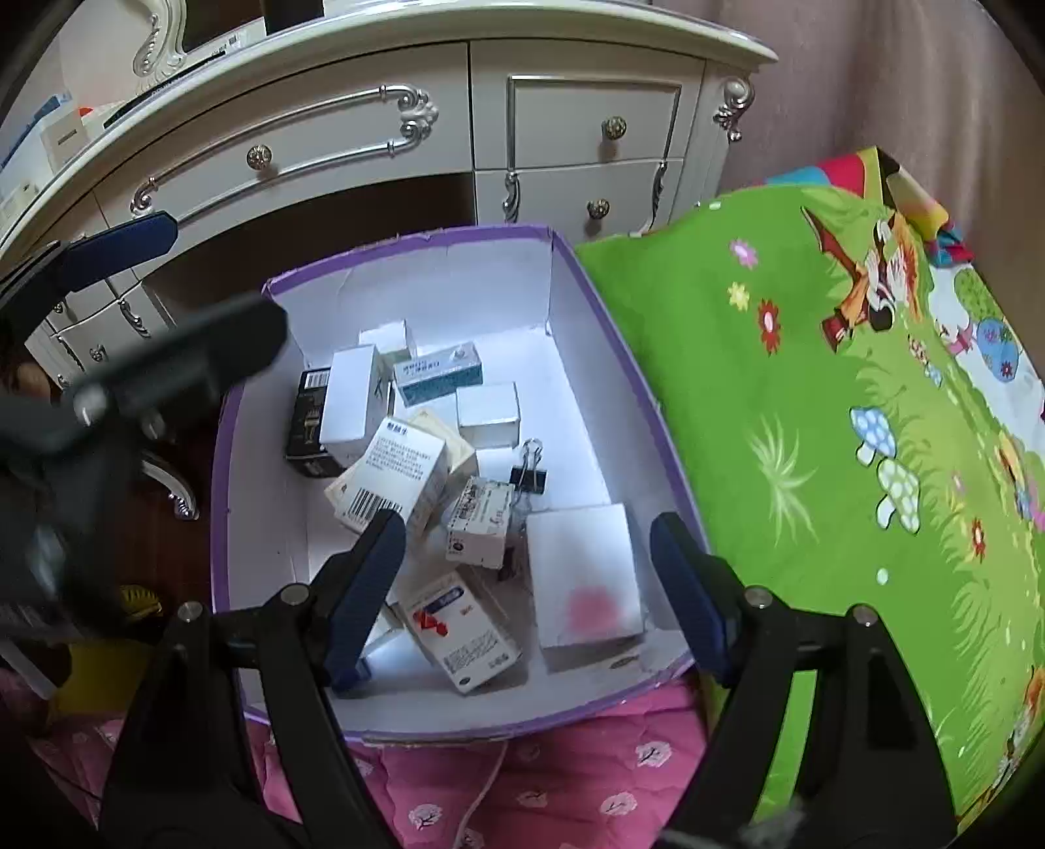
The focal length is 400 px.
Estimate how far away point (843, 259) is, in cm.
24.2
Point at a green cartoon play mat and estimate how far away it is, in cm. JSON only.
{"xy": [817, 405], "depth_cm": 20.8}
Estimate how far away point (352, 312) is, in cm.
31.1
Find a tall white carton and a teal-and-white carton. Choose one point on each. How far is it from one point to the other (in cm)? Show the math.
Tall white carton: pixel (353, 405), depth ≈ 26.4 cm
Teal-and-white carton: pixel (438, 373), depth ≈ 31.3 cm
Gap in the image plane ≈ 5.8 cm
Depth gap = 31.3 - 26.4 = 4.9 cm
Straight-line distance = √(gap in the image plane² + depth gap²) = √(5.8² + 4.9²) = 7.6 cm
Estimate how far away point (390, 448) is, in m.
0.211
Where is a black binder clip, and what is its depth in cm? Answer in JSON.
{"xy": [530, 474], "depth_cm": 28.9}
